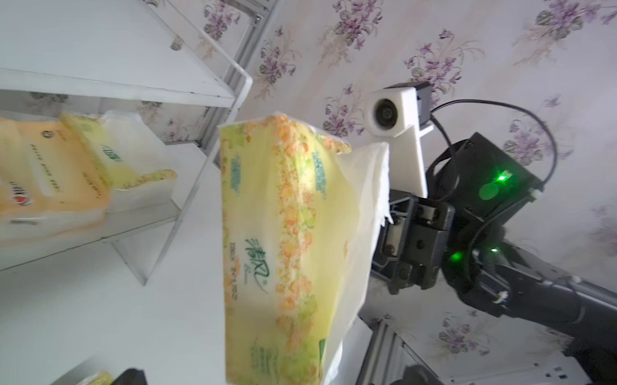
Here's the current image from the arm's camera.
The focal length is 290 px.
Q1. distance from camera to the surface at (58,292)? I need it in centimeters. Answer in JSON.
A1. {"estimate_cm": 36.5}

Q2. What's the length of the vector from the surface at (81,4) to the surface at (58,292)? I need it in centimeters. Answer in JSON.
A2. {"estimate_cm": 34.2}

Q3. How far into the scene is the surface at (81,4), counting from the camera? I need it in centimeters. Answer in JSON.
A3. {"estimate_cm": 24.8}

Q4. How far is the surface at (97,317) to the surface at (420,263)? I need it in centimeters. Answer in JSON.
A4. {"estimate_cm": 42.5}

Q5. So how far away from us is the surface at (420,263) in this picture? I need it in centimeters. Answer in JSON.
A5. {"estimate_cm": 23.1}

